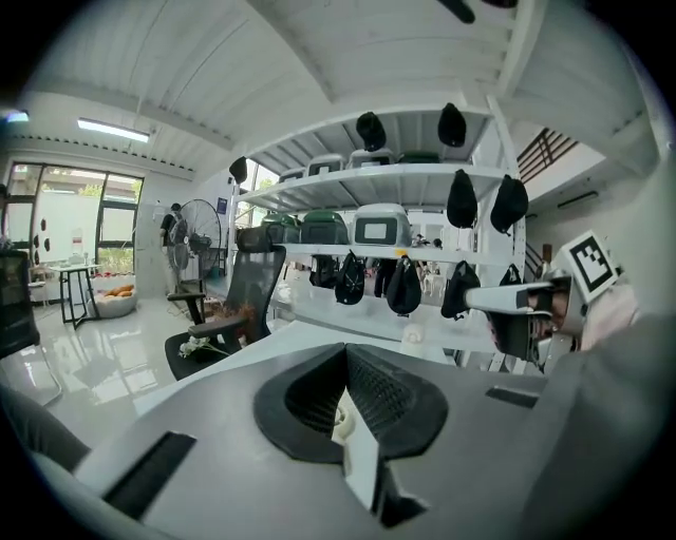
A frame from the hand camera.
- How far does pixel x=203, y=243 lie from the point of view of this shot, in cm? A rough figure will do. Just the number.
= 135
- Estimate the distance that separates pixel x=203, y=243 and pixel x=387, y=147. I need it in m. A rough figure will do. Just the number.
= 2.01
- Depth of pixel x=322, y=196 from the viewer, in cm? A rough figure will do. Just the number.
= 133
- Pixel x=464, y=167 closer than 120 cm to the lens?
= Yes
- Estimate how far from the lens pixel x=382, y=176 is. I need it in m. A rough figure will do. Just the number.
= 0.81
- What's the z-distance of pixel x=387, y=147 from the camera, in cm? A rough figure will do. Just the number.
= 117
